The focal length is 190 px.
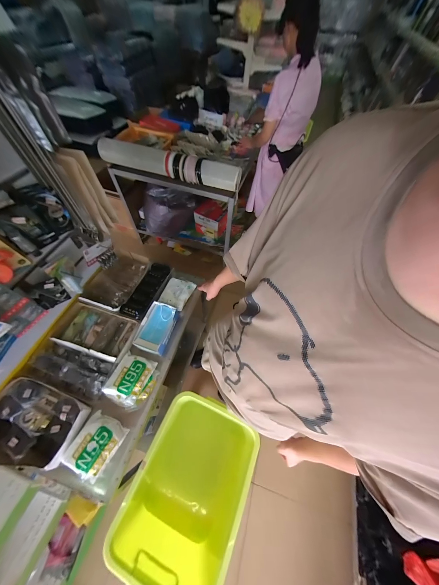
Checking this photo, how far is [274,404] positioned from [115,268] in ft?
2.722

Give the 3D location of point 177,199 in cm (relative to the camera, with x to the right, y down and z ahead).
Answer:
(-36.5, -81.9, 166.6)

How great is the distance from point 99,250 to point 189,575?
117.6 cm

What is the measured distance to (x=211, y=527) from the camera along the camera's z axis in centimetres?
82.8

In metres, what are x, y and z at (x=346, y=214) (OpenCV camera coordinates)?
(0.127, -0.078, 0.189)

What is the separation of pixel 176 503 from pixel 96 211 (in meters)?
1.319

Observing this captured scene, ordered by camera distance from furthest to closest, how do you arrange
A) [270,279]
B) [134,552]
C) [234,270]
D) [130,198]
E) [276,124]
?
[130,198]
[276,124]
[134,552]
[234,270]
[270,279]

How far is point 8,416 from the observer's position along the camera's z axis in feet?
1.918

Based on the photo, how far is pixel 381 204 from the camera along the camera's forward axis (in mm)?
166

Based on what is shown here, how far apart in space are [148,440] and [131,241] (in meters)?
1.810

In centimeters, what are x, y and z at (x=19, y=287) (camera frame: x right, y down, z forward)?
(-60.0, -1.5, 56.9)

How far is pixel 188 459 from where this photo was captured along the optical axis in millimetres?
1004

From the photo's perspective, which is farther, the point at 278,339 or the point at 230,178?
the point at 230,178

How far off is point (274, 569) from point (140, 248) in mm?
2636

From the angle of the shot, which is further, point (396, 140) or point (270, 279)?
point (270, 279)

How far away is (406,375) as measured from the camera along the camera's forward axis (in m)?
0.162

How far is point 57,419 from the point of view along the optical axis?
601 mm

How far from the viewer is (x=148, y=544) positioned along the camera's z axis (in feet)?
2.207

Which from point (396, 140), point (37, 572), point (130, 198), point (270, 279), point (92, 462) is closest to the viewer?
point (396, 140)

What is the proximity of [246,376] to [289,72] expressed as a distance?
1.699 m

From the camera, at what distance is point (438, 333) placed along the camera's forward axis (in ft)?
0.468

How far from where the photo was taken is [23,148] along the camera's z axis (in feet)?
1.443

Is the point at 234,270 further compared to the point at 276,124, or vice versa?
the point at 276,124
